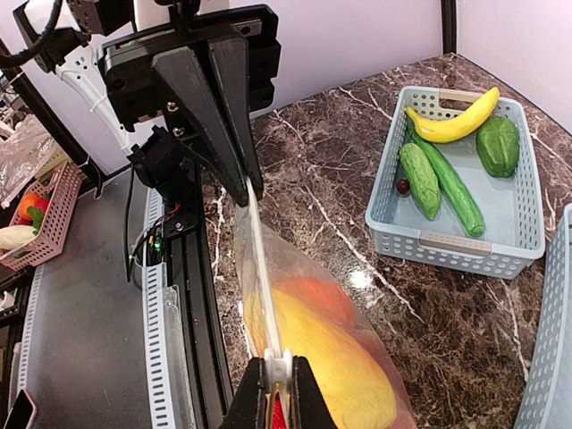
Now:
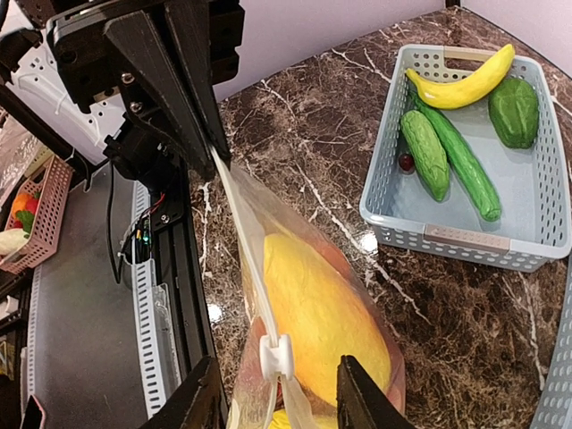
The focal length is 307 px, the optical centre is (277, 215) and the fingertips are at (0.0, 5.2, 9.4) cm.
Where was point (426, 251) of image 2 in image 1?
[420, 260]
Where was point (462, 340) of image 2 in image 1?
[452, 337]
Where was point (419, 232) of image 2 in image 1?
[415, 238]
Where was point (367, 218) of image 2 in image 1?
[371, 226]
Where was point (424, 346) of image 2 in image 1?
[418, 341]
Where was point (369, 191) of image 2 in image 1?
[373, 205]
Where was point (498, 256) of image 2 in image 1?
[482, 263]
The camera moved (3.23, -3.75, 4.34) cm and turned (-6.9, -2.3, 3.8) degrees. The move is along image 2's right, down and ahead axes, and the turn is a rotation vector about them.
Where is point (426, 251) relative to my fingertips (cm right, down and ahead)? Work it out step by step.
Same point in image 1: (420, 260)
Lens distortion: noticeable, but triangulation still works here
Without the rotation = (420, 260) rotated by (6.9, 2.3, -3.8) degrees = (435, 213)
Parallax in y = 213 - 251 = -38 px
Pixels from centre = 213 - 215 = -2 px
Depth = (focal length × move down - pixels from centre × move ahead) / parallax = (307 × (-3.75) - (-2) × 4.34) / (-38) = (-1151.25 - (-8.68)) / (-38) = -1142.57 / (-38) = 30.1 cm
Right of the camera ≈ 16.1 cm
Down from the camera ≈ 3.9 cm
Offset = (right, down, depth) - fingertips = (16.1, 3.9, 30.1) - (0.0, 5.2, 9.4) = (16.1, -1.3, 20.7) cm
If I closed now, would that point be between the fingertips? no
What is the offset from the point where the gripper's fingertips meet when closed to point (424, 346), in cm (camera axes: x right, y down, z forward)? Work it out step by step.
Same point in image 1: (418, 341)
Lens distortion: noticeable, but triangulation still works here
Without the rotation = (418, 341) rotated by (6.9, 2.3, -3.8) degrees = (434, 292)
Parallax in y = 292 - 346 = -54 px
Pixels from centre = 292 - 215 = 77 px
Depth = (focal length × move down - pixels from centre × move ahead) / parallax = (307 × (-3.75) - 77 × 4.34) / (-54) = (-1151.25 - 334.18) / (-54) = -1485.43 / (-54) = 27.5 cm
Right of the camera ≈ 15.4 cm
Down from the camera ≈ 13.6 cm
Offset = (right, down, depth) - fingertips = (15.4, 13.6, 27.5) - (0.0, 5.2, 9.4) = (15.4, 8.4, 18.1) cm
If I closed now, would that point be between the fingertips? no
